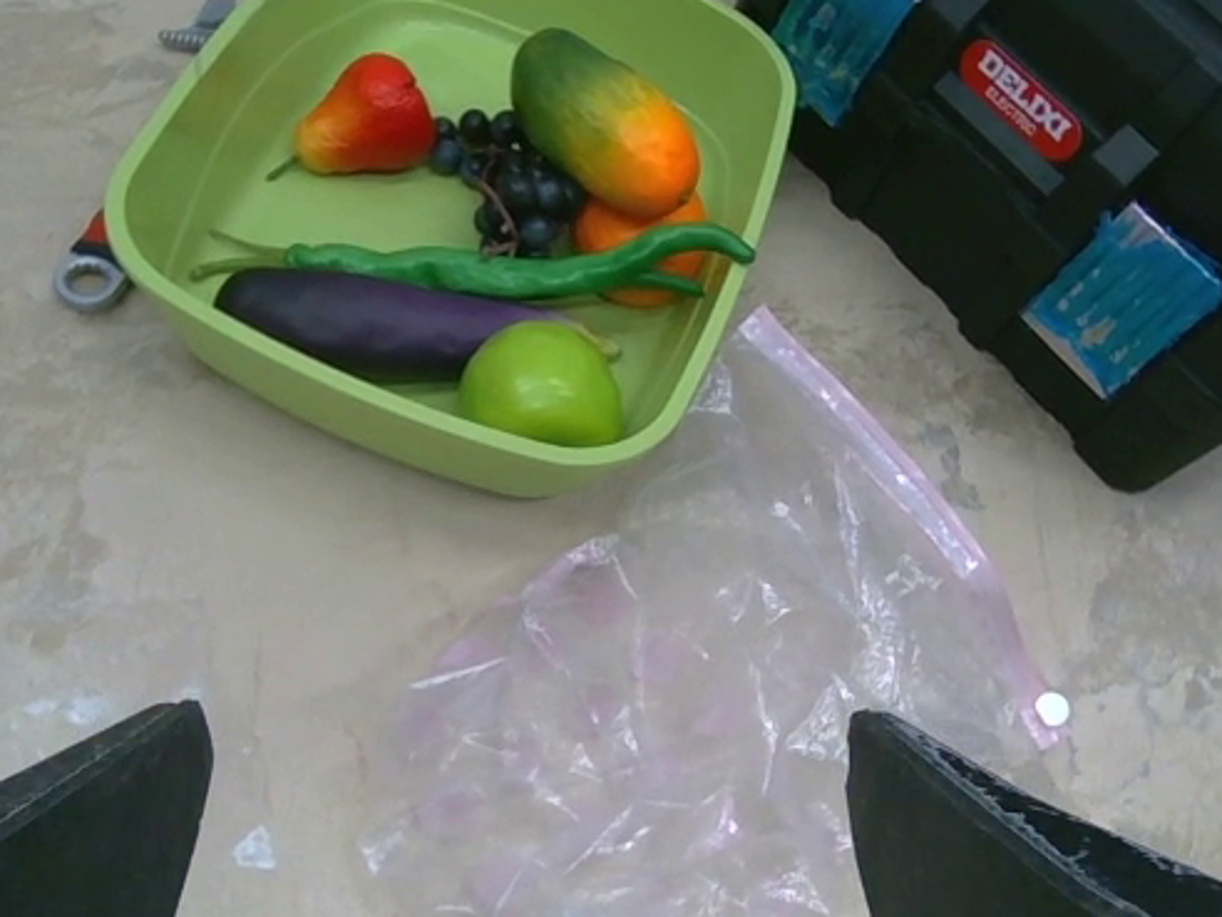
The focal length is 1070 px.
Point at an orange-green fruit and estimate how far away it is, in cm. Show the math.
Pixel: (604, 123)
Endpoints: (517, 49), (689, 195)
Span in pixels = √((689 - 517)² + (195 - 49)²) = 226 px
True span ≈ 11.7 cm
Distance from the camera = focal length · true span / span in pixels = 1070 · 11.7 / 226 = 55.4 cm
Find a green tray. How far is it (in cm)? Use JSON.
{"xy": [443, 8], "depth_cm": 65.8}
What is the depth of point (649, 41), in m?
0.653
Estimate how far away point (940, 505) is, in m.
0.475
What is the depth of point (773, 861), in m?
0.484
